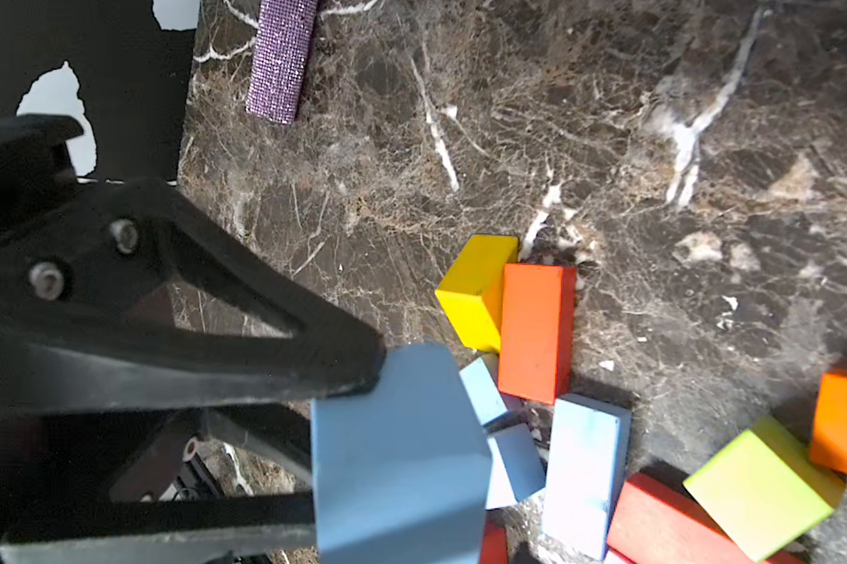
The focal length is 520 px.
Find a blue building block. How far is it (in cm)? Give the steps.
Position in the image: (398, 439)
Opposite edges: (313, 471), (490, 455)
Apparent size = sqrt((490 - 313)^2 + (471 - 455)^2) = 178 px
True size: about 2.9 cm
Distance = focal length * true size / apparent size = 520 * 2.9 / 178 = 8.5 cm
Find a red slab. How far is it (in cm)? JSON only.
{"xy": [663, 534], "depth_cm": 20.5}
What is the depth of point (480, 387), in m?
0.266
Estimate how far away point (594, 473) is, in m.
0.225
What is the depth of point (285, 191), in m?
0.413
